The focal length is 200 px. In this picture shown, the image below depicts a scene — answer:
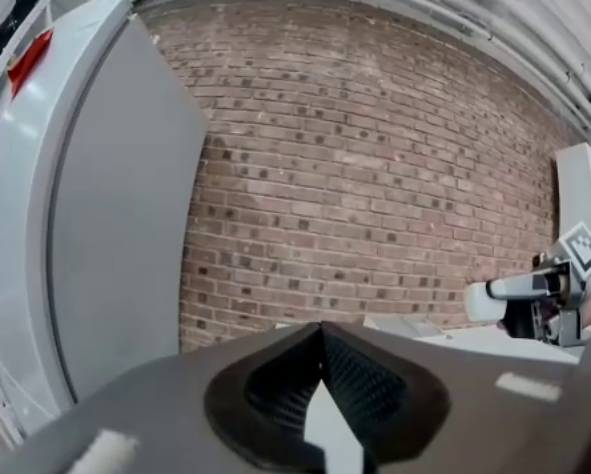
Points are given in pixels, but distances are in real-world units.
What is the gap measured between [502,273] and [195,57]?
6.558 ft

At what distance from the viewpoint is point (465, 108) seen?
0.735m

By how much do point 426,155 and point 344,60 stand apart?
611mm

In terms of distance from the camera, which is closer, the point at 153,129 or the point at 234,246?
the point at 153,129

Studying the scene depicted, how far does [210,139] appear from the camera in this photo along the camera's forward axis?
0.777 m

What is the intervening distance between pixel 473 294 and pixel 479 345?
2.690ft

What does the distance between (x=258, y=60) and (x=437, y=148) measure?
0.950 m

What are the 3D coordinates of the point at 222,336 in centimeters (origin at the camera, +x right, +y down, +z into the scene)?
(-31.1, 41.8, 79.7)

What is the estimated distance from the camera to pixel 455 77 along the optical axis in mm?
731

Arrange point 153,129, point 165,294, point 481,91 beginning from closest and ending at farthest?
1. point 153,129
2. point 165,294
3. point 481,91

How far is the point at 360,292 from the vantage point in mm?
776

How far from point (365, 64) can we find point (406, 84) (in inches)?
9.05

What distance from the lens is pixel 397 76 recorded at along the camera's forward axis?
2.439 feet

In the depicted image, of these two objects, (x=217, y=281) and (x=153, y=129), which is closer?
(x=153, y=129)

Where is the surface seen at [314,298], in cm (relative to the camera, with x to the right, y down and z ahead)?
(7.4, 24.7, 78.1)

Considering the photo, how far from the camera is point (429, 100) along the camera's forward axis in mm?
741

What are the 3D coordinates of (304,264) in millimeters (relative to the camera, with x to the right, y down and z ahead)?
(33, 107, 778)

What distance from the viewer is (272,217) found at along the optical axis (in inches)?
30.59

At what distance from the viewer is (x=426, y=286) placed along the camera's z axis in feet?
2.519

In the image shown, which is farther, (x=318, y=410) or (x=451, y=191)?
(x=451, y=191)

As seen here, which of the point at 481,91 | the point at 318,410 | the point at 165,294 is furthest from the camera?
the point at 481,91

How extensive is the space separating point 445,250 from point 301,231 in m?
0.658

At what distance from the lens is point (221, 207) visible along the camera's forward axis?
0.782 metres
